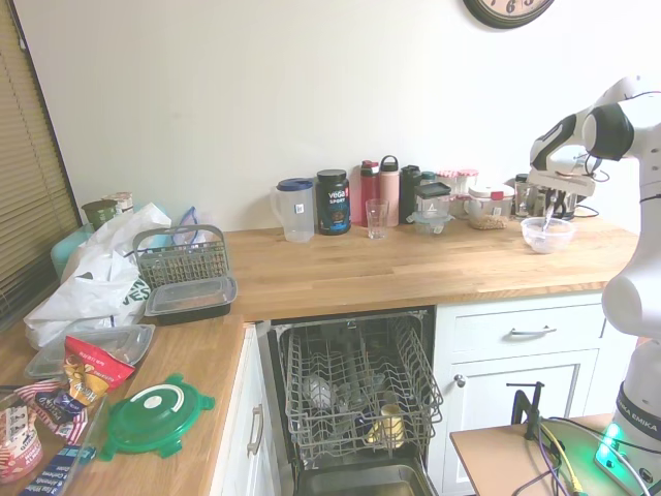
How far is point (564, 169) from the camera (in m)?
1.125
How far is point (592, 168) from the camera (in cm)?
110.0
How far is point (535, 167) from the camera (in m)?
1.147
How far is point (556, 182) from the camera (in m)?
1.289
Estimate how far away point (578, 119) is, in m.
0.946
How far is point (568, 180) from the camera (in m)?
1.266
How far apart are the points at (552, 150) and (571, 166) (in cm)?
11.2
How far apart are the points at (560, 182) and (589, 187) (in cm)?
8.0
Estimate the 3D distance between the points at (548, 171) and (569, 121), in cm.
20.4
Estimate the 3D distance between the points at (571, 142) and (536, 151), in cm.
14.8
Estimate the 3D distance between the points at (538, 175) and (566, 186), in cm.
8.8
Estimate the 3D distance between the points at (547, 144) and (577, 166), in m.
0.125
